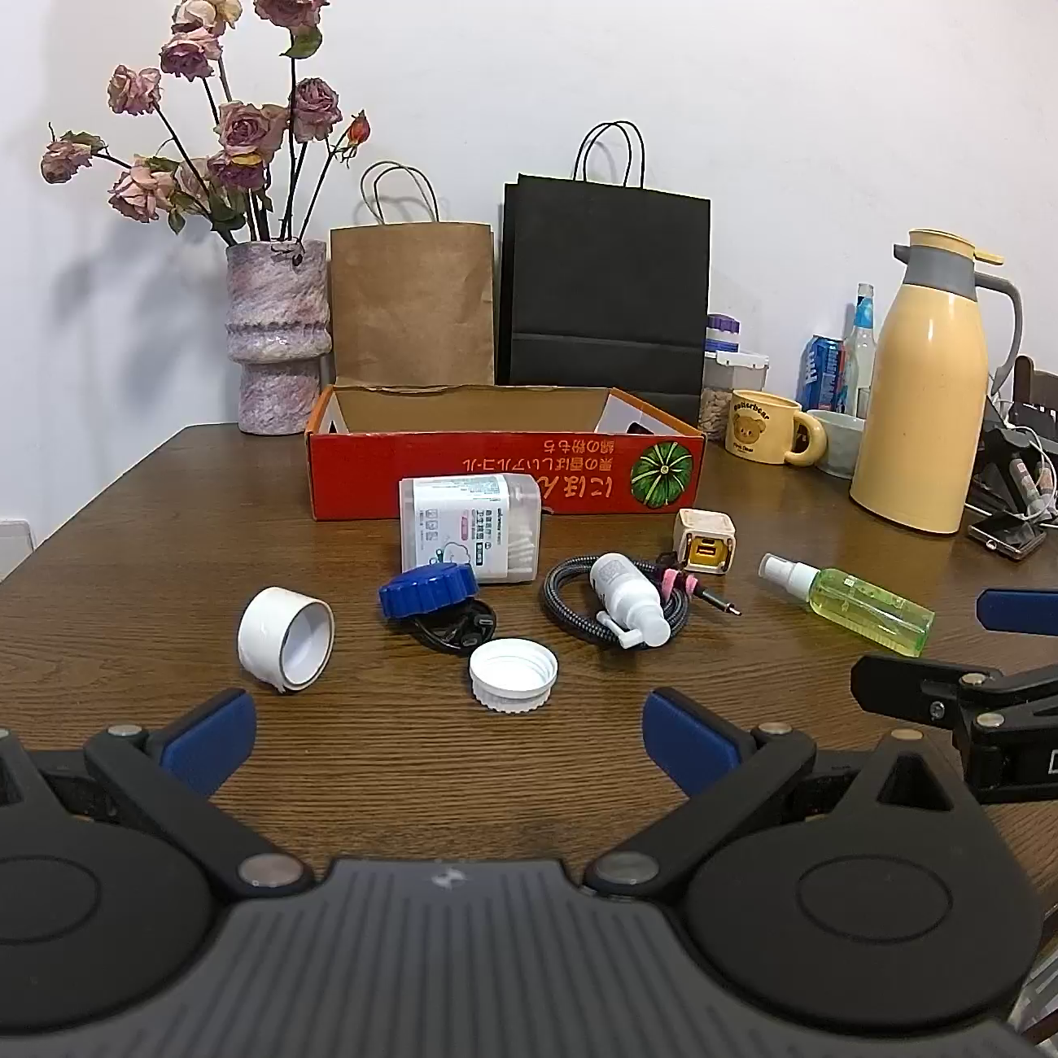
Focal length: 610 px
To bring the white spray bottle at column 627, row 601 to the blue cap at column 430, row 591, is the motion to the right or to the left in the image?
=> left
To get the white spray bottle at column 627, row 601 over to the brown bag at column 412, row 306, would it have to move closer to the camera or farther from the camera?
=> farther
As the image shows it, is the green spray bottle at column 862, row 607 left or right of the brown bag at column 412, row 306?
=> right
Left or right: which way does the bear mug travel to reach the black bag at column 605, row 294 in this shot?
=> left
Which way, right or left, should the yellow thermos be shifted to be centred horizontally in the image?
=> left
